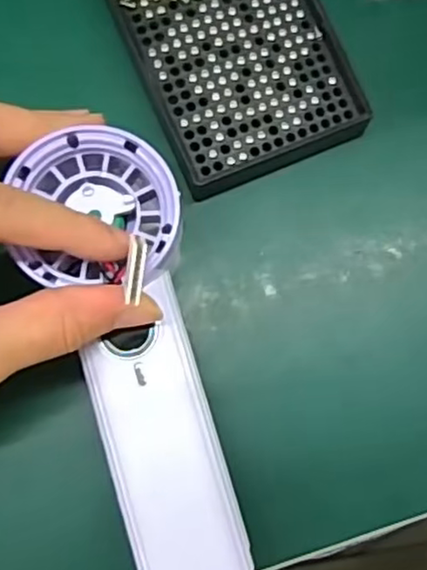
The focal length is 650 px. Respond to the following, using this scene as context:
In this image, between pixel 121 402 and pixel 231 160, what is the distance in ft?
0.377

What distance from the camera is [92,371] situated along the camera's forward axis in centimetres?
25.1

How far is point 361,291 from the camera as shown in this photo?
29.6 cm

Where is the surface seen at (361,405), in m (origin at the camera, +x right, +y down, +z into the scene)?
(0.066, 0.053, 0.287)

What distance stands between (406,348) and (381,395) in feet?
0.084

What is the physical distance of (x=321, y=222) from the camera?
29.8 cm

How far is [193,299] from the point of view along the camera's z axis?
0.967ft

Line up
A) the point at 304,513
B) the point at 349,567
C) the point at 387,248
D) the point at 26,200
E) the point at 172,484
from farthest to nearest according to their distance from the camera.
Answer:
the point at 349,567 > the point at 387,248 > the point at 304,513 > the point at 172,484 > the point at 26,200

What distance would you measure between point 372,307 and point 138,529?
0.137 meters

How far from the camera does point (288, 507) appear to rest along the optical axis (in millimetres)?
274

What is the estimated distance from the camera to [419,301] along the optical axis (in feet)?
0.984

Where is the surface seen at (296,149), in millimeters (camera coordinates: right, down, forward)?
(38, -62, 293)

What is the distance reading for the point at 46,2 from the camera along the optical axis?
18.46 inches

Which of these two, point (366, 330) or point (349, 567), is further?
point (349, 567)

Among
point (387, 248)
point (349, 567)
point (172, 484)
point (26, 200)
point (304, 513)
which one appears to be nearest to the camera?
point (26, 200)

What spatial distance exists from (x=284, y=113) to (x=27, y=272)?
0.135 meters

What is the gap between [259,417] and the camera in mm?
285

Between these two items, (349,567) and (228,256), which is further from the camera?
(349,567)

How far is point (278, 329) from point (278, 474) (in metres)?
0.062

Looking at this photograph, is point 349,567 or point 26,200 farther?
point 349,567

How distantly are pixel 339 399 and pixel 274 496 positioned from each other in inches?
1.93

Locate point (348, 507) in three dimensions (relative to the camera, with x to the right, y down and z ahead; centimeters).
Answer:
(5.8, 9.4, 27.7)

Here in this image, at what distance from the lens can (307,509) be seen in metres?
0.274
